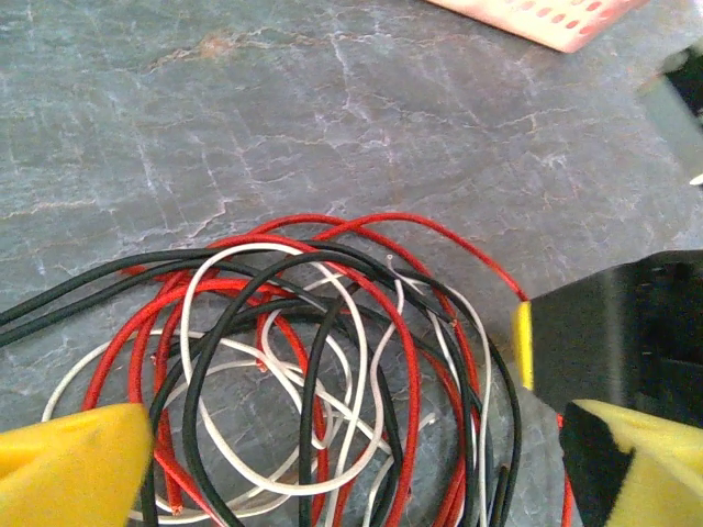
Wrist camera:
What depth does the camera see the pink basket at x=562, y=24 at?
[a] 5.2 inches [b] 25.0 inches [c] 11.3 inches
c
In the gripper frame, how far must I translate up or down so I'm aligned with the pink basket?
[a] down by 3.6 inches [b] up by 3.6 inches
b
Is the pink basket sitting left or right of the fingertips?
[a] left [b] right
b
